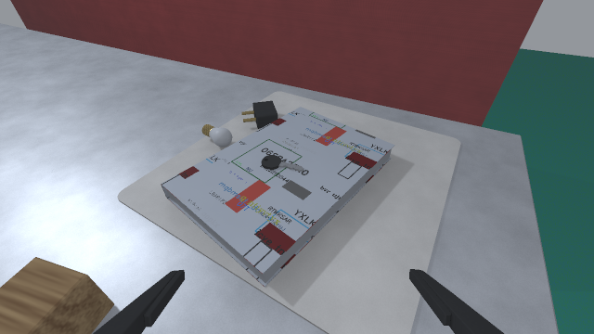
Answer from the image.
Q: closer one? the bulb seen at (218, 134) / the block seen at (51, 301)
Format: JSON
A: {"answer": "block"}
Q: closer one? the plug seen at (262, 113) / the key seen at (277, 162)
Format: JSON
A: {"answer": "key"}
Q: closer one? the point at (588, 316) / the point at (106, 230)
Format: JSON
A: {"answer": "point at (106, 230)"}
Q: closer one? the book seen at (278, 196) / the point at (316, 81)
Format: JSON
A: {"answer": "book seen at (278, 196)"}
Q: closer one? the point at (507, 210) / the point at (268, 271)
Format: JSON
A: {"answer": "point at (268, 271)"}
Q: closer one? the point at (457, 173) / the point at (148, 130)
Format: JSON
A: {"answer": "point at (457, 173)"}
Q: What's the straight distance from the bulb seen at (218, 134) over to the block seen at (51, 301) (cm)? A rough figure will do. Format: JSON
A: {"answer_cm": 20}
